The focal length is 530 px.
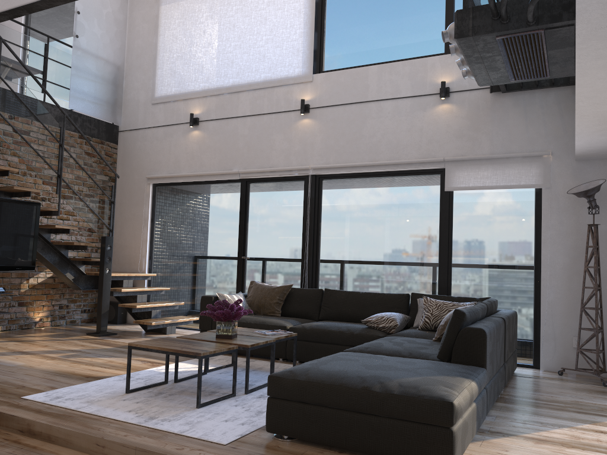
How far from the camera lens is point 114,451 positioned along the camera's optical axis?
2694 mm

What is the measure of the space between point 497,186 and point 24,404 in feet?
15.0

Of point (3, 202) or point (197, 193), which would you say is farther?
point (197, 193)

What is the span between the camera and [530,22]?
128 inches

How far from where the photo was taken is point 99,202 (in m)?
6.47

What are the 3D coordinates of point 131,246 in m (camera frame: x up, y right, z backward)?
(-0.16, -2.52, -7.70)

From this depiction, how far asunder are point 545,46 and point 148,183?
5676 mm

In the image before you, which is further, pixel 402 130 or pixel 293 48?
pixel 293 48

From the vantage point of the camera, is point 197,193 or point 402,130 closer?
point 402,130

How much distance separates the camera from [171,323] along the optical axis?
22.0 feet

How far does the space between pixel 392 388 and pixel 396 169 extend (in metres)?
3.73

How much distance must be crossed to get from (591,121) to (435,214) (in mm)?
2171

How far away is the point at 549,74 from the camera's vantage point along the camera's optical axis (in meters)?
4.02

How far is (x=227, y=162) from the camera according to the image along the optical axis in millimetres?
7016

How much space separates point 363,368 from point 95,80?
252 inches

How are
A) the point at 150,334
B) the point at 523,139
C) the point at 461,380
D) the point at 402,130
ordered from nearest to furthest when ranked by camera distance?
the point at 461,380 < the point at 523,139 < the point at 402,130 < the point at 150,334

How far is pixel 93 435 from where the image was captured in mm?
2780

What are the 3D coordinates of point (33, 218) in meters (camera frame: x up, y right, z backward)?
(0.19, -2.92, -5.69)

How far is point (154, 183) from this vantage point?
25.1 feet

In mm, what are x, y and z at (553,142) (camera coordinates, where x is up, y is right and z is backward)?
(923, 2481, -5206)

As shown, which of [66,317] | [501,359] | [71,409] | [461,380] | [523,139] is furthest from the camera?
[66,317]

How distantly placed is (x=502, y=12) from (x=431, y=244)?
2964 millimetres

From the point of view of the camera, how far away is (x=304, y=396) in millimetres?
2725
